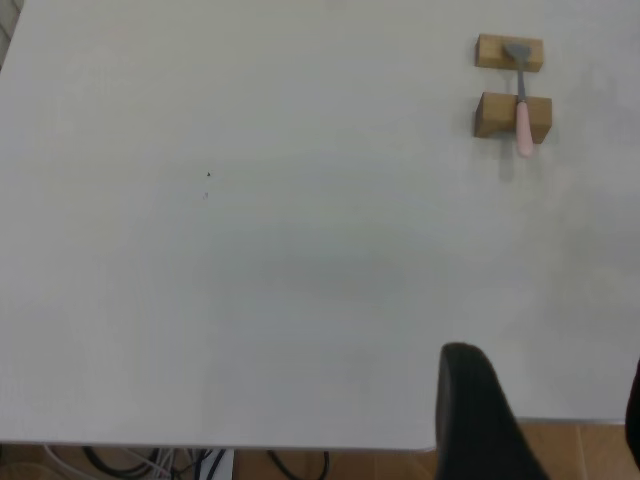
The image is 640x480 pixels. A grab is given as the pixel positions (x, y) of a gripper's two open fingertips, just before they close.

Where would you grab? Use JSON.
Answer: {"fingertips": [[463, 120], [547, 152]]}

